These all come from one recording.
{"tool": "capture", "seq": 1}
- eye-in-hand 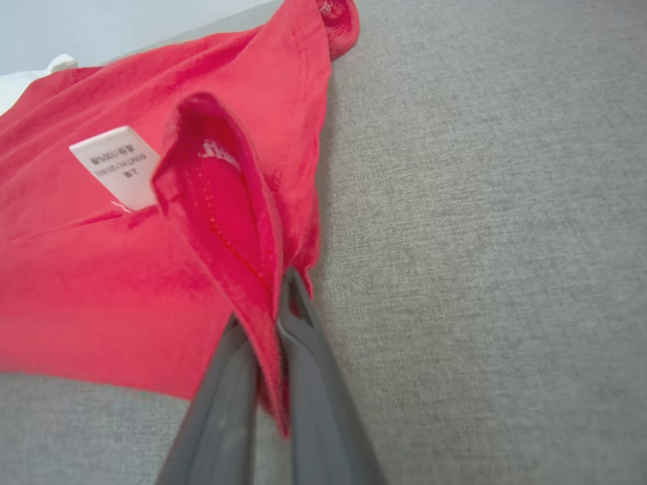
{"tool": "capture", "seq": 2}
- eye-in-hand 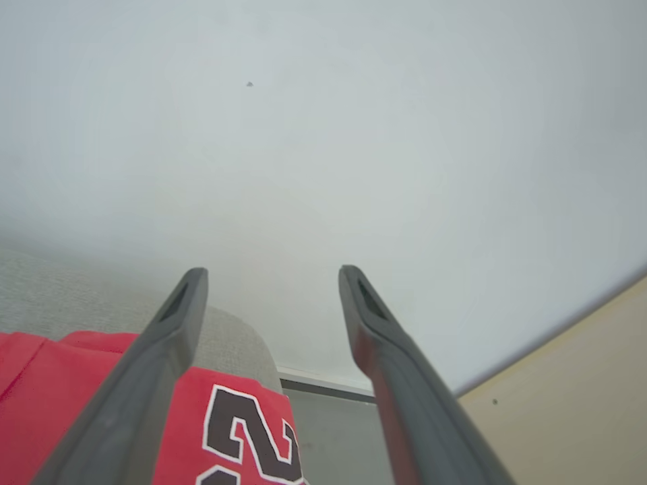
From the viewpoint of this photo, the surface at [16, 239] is 38.8 centimetres away.
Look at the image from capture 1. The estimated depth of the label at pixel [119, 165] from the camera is 13.3 centimetres.
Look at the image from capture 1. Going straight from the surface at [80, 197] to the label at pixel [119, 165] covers 7.4 centimetres.
